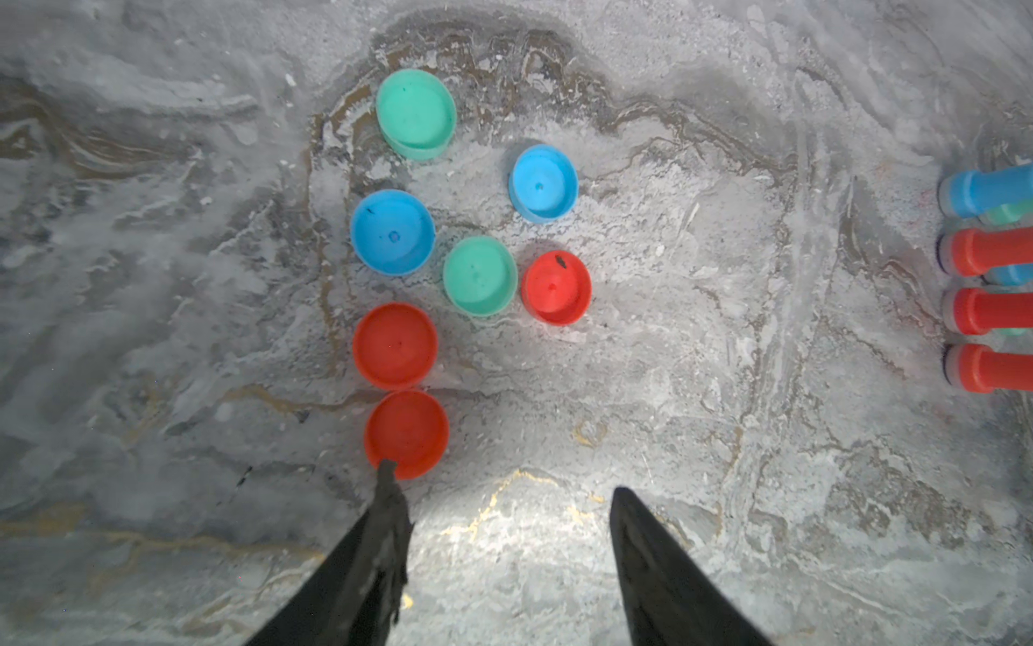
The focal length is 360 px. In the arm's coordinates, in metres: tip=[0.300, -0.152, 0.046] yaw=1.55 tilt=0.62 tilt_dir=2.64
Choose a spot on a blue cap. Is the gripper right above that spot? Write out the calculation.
Blue cap: at (393, 223)
Spot straight below the gripper: (476, 462)
Offset right in the image ~ -0.030 m
Offset up in the image ~ 0.078 m
Image right, in the arm's axes = (cos(yaw), sin(yaw)) = (cos(1.55), sin(1.55)) = (0.021, 1.000)
Image up, in the arm's axes = (-sin(yaw), cos(yaw)) = (-1.000, 0.021)
Move = offset right * image right + offset up * image up = -0.030 * (0.021, 1.000) + 0.078 * (-1.000, 0.021) = (-0.079, -0.028) m
New position = tip + move = (0.300, -0.152) + (-0.079, -0.028) = (0.221, -0.180) m
Length of the move = sqrt((-0.079)**2 + (-0.028)**2) = 0.084 m
Lined up (within 0.02 m)? 0.084 >= 0.02, so no
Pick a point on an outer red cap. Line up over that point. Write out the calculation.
Outer red cap: at (557, 281)
Spot straight below the gripper: (476, 462)
Offset right in the image ~ 0.031 m
Offset up in the image ~ 0.062 m
Image right, in the arm's axes = (cos(yaw), sin(yaw)) = (cos(1.55), sin(1.55)) = (0.021, 1.000)
Image up, in the arm's axes = (-sin(yaw), cos(yaw)) = (-1.000, 0.021)
Move = offset right * image right + offset up * image up = 0.031 * (0.021, 1.000) + 0.062 * (-1.000, 0.021) = (-0.061, 0.032) m
New position = tip + move = (0.300, -0.152) + (-0.061, 0.032) = (0.239, -0.120) m
Length of the move = sqrt((-0.061)**2 + 0.032**2) = 0.069 m
Lined up already (within 0.02 m)? 0.069 >= 0.02, so no
